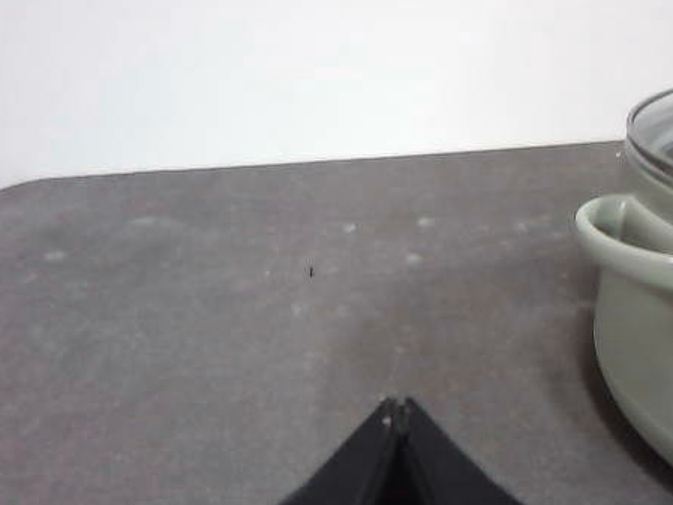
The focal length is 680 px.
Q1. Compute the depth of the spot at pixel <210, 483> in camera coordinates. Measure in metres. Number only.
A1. 0.318

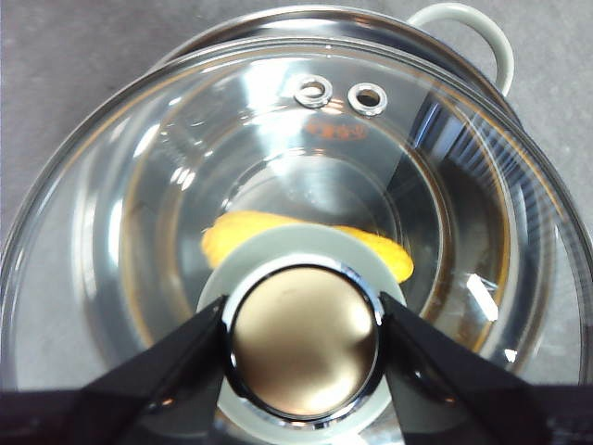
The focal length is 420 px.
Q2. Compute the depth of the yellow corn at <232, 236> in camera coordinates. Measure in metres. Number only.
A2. 0.265

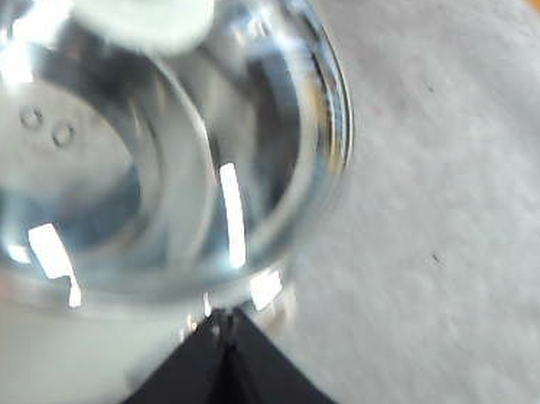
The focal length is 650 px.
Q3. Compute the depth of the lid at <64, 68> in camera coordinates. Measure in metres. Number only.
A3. 0.364

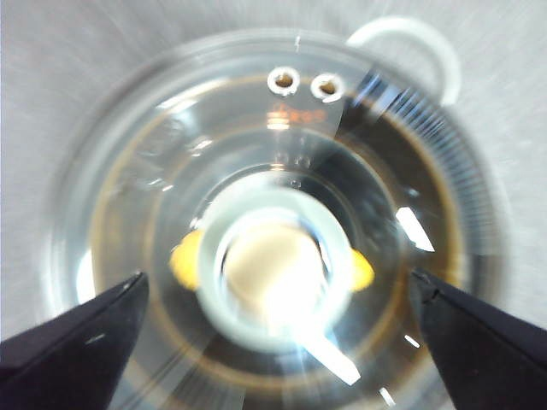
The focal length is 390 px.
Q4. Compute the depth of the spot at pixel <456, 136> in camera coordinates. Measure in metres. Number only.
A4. 0.212

